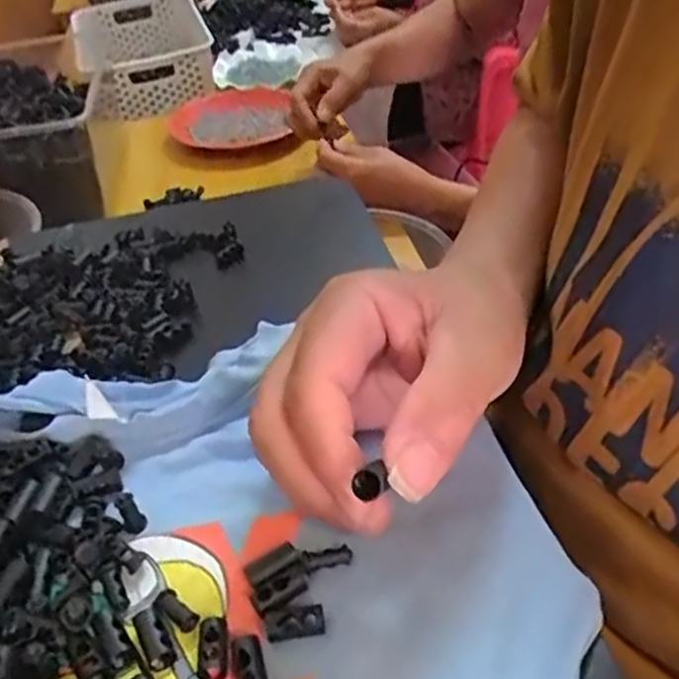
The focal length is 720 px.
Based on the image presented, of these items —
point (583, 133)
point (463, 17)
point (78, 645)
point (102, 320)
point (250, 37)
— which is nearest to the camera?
point (78, 645)

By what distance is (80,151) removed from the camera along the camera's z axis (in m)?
0.78

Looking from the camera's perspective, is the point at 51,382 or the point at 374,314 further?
the point at 51,382

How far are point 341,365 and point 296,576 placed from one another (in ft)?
0.24

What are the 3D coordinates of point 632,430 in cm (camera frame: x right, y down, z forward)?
(9.5, 2.9, 23.3)

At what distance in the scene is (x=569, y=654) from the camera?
211 millimetres

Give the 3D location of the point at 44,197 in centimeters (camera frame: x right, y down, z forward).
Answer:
(-32.1, -15.4, 77.9)

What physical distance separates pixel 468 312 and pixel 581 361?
0.04 m

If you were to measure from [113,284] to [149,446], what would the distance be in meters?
0.12

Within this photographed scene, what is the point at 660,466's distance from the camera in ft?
0.73

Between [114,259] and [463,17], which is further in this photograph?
[463,17]

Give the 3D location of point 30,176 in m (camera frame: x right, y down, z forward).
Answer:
(-0.330, -0.174, 0.765)

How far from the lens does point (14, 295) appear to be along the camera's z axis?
0.37m

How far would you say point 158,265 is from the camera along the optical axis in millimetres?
387

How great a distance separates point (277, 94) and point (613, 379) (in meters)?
1.02

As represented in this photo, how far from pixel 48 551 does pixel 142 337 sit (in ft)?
0.38

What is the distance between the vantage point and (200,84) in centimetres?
117.6

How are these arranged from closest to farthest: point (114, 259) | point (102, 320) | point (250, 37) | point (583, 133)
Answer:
1. point (583, 133)
2. point (102, 320)
3. point (114, 259)
4. point (250, 37)

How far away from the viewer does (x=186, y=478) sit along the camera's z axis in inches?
10.98

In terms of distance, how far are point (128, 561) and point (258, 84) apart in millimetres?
1068

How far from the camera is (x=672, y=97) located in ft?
0.73

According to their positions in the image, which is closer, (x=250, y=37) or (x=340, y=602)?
(x=340, y=602)

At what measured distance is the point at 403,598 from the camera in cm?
23.0
